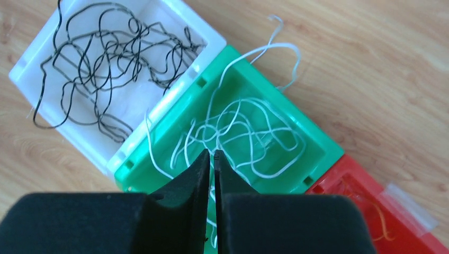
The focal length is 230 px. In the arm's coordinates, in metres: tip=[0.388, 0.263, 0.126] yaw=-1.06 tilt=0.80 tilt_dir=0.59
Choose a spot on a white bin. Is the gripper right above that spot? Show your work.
White bin: pixel (137, 99)
Going straight down, the gripper lands at: (224, 137)
Error right in the picture ≈ -0.098 m
Error up in the picture ≈ 0.042 m
Picture right, in the arm's axes = (cos(yaw), sin(yaw)) = (cos(-1.06), sin(-1.06)) = (0.489, -0.872)
Picture up, in the arm's axes = (-sin(yaw), cos(yaw)) = (0.872, 0.489)
Move = error right · picture right + error up · picture up = -0.098 · (0.489, -0.872) + 0.042 · (0.872, 0.489) = (-0.011, 0.106) m
Target = tip + move = (0.388, 0.263) + (-0.011, 0.106) = (0.377, 0.369) m
Length of the move = √((-0.011)² + 0.106²) = 0.107 m
Lined up (within 0.02 m)? 0.107 ≥ 0.02, so no
